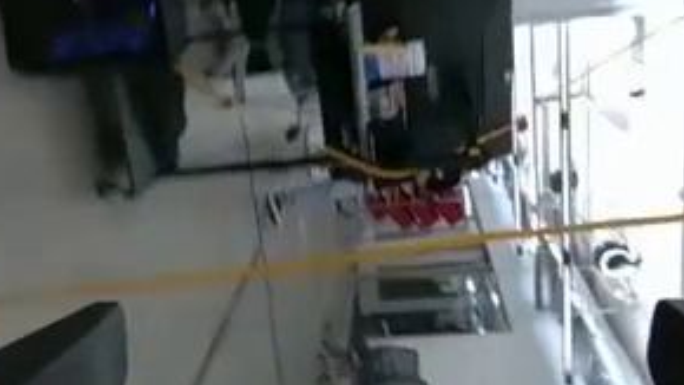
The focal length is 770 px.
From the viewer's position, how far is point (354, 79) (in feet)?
8.593

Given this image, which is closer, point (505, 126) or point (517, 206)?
point (505, 126)

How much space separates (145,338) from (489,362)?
10.641ft

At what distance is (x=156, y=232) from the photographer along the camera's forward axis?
3.378m

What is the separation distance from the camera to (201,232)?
4.041 meters

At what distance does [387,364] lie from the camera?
19.503 feet

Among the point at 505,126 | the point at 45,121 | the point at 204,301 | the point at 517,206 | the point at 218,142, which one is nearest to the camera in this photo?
the point at 45,121

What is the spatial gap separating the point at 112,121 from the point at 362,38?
96.7cm

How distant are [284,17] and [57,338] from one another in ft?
8.900

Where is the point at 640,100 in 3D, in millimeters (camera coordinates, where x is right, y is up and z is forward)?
(1607, 496, 4182)

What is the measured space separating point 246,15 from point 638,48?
2295 millimetres

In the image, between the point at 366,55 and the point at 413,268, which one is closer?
the point at 366,55

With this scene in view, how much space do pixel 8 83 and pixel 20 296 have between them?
63.4 centimetres

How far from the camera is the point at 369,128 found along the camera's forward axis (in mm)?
2678

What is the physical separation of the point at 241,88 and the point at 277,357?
8.953ft

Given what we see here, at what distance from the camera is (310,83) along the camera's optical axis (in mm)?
2761

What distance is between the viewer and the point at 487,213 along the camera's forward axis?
4.662 meters

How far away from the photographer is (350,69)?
2.629 metres

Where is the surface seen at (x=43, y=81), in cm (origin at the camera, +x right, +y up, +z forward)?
(-98.0, 36.3, 245.8)

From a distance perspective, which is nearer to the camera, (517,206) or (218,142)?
(218,142)

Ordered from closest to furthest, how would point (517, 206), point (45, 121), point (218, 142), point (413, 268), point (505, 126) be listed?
point (45, 121)
point (505, 126)
point (218, 142)
point (517, 206)
point (413, 268)

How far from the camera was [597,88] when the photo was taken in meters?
4.277

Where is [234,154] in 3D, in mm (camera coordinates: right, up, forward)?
(-459, 160, 3233)
